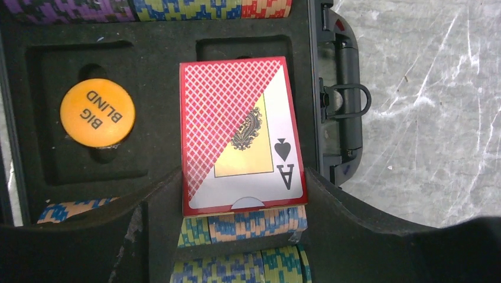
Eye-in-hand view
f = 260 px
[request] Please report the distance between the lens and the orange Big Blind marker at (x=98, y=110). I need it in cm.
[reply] Maybe 18.0 centimeters.
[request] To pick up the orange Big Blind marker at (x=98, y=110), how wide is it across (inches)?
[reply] About 1.9 inches, judging by the image.
